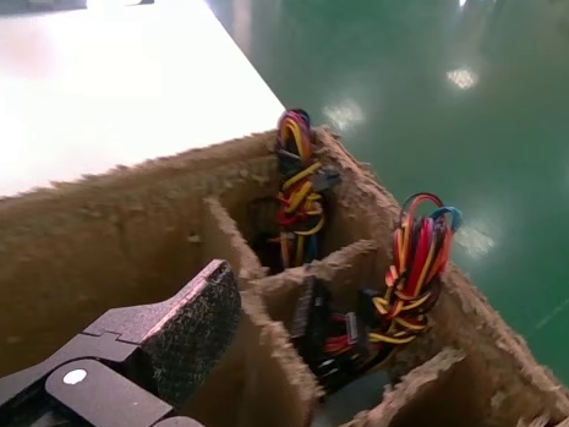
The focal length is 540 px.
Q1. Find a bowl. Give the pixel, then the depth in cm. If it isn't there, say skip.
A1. skip

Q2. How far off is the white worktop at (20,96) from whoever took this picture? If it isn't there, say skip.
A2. 83.0 centimetres.

